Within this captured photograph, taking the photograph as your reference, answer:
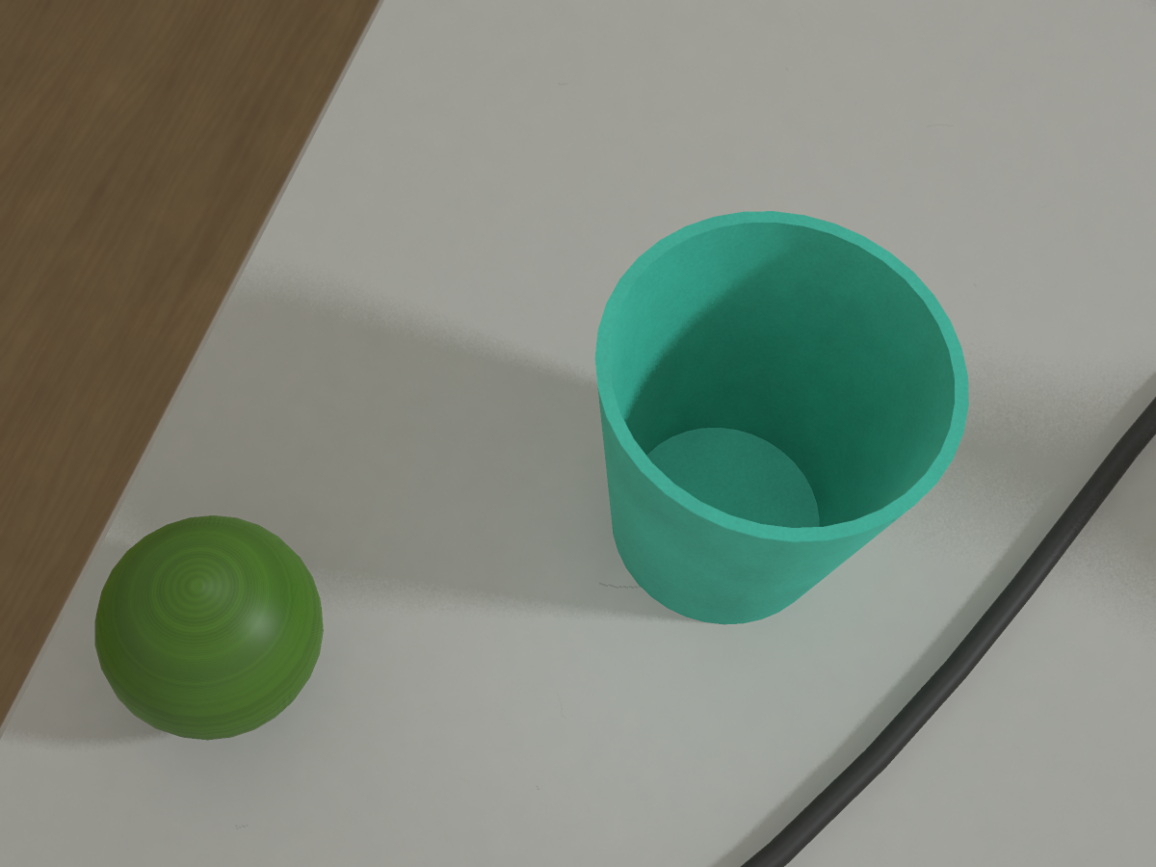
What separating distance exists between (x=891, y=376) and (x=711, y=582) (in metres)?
0.062

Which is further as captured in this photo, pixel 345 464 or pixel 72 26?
pixel 72 26

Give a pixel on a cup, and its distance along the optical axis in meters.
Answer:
(769, 407), 0.401 meters

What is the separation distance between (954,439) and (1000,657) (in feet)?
0.291

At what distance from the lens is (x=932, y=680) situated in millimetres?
384

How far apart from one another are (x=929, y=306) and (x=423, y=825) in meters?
0.162

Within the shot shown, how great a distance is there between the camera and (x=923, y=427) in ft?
1.139

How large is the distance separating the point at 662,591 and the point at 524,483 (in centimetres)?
4.8

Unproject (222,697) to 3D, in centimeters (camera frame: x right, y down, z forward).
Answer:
(-7.5, 5.5, 33.4)

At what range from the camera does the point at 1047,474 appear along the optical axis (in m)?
0.418

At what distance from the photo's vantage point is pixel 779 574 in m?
0.342

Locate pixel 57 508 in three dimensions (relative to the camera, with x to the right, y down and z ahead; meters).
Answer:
(-0.445, 0.064, 1.360)

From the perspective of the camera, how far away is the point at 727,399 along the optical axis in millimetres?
402

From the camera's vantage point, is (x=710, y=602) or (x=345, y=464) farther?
(x=345, y=464)

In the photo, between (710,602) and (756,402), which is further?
(756,402)

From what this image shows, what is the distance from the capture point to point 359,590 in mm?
387

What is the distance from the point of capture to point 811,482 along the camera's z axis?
0.405 meters

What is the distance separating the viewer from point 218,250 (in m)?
1.490
